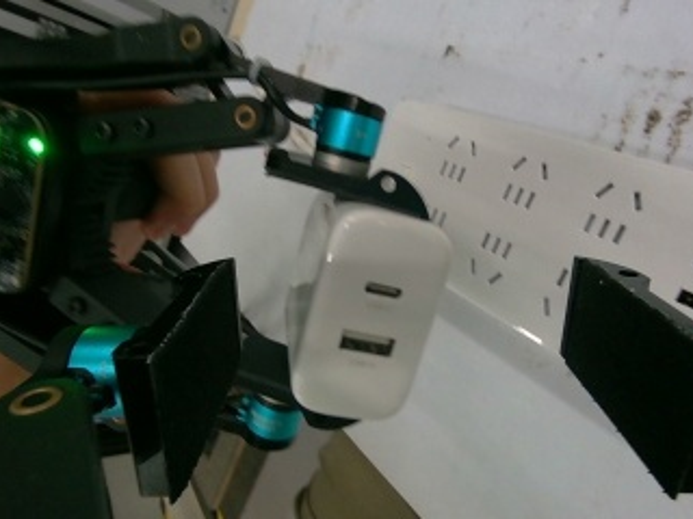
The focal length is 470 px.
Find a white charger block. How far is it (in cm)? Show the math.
Pixel: (377, 254)
Edges: (335, 414), (386, 210)
Size in the image = √((386 − 335)² + (414 − 210)²) = 210 px
Physical size ≈ 4.0 cm
Distance = focal length × physical size / size in the image = 470 × 4.0 / 210 = 9.0 cm
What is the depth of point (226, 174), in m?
0.496
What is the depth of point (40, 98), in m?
0.098
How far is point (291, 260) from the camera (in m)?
0.390
